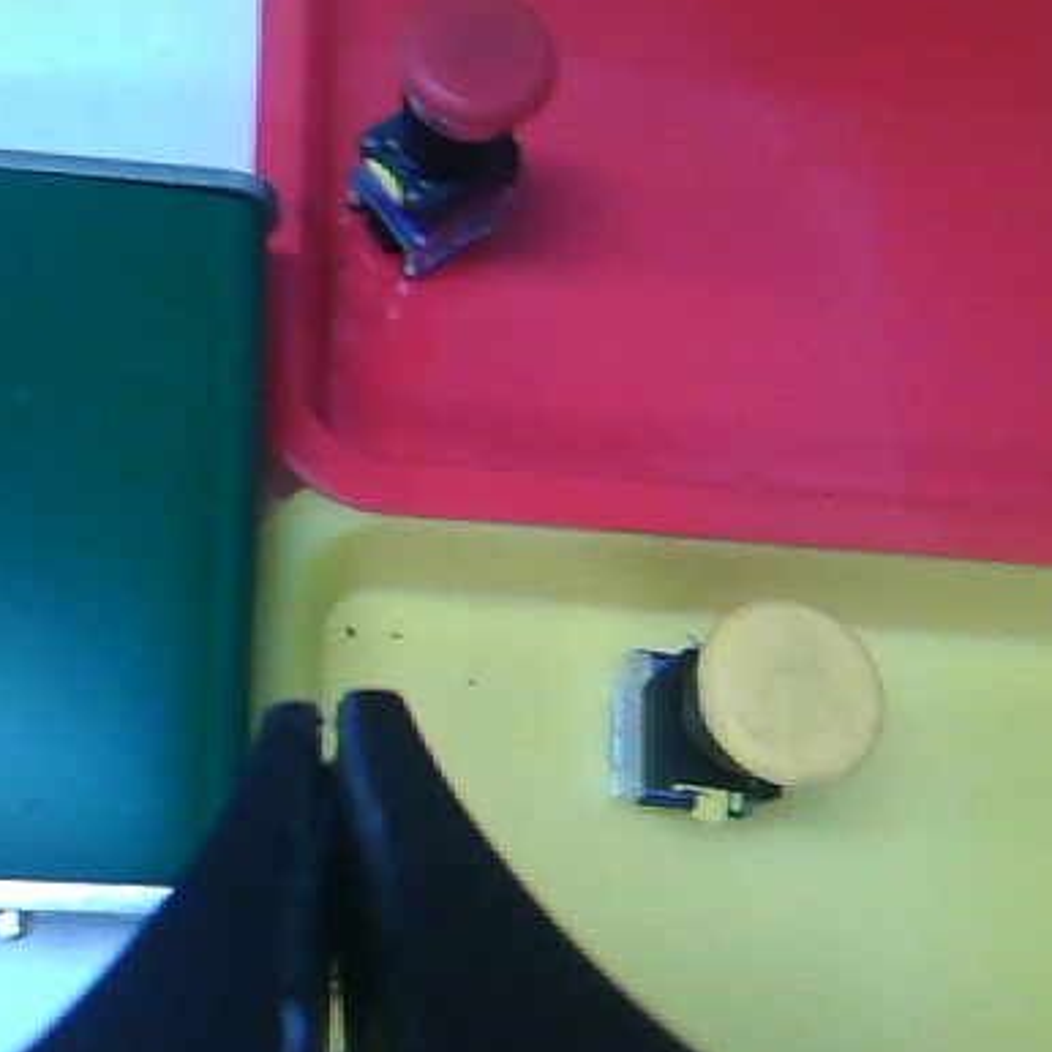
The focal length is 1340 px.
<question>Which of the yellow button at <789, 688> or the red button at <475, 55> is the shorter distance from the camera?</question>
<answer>the yellow button</answer>
